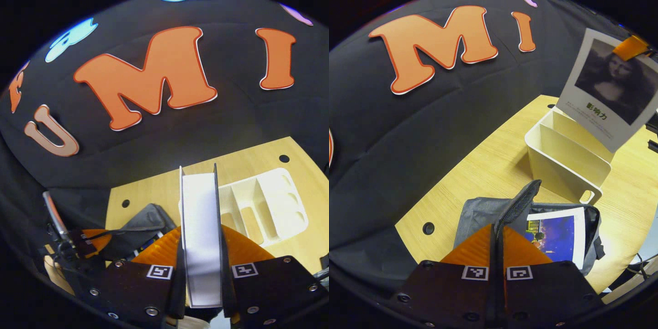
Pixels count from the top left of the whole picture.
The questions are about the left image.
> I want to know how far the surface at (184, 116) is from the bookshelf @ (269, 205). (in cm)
Around 42.8cm
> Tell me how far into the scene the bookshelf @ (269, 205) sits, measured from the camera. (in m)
Around 0.309m
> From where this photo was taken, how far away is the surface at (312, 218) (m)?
Around 0.297m
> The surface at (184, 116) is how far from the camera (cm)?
Around 48.3cm
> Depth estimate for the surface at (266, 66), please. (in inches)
Around 11.2in
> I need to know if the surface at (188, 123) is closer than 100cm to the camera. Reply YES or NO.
YES
